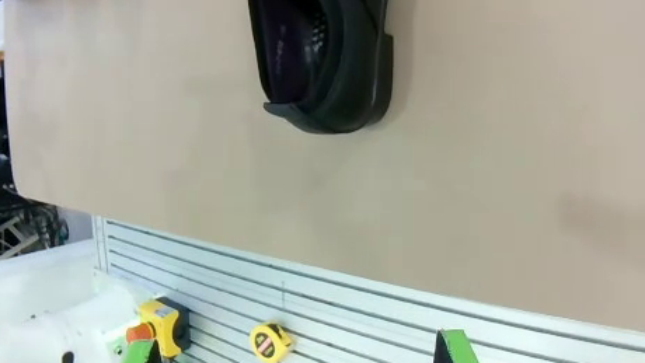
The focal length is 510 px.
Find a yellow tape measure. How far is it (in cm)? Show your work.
Location: (269, 341)
Edge pixels: (255, 327), (285, 357)
Size in the image = sqrt((285 - 255)**2 + (357 - 327)**2) = 42 px
Actual size ~ 6.1 cm
Depth = focal length * actual size / size in the image = 510 * 6.1 / 42 = 74.1 cm
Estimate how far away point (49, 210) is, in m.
3.103
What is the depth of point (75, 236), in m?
2.993
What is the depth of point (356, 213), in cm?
43.2
